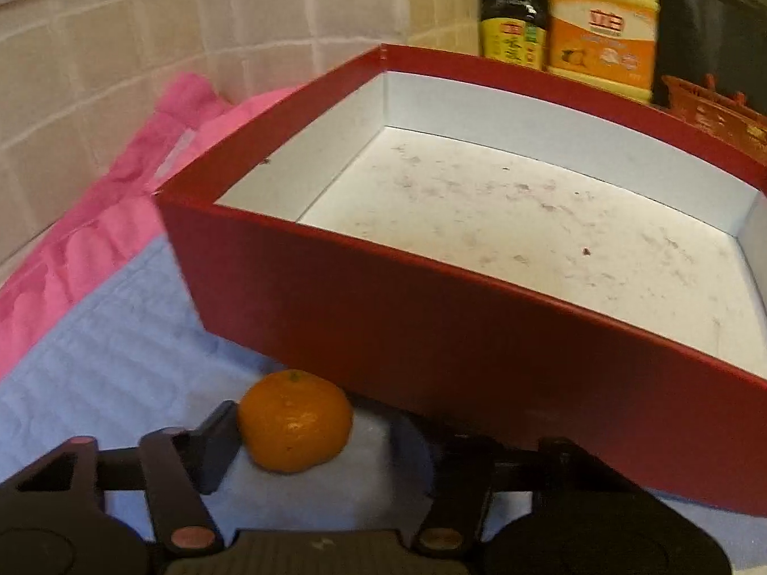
Consider two claims. First: the small orange at (294, 415) is farther from the lens than the yellow jug. Second: the yellow jug is farther from the lens than the small orange at (294, 415). Which one is correct, the second claim or the first claim? Answer: The second claim.
With the camera looking straight north, which compass direction, east or west, leads from the yellow jug toward the small orange at (294, 415)? Answer: West.
Always grabbing the rightmost remaining item in view, which of the small orange at (294, 415) or the yellow jug gets picked second? Answer: The small orange.
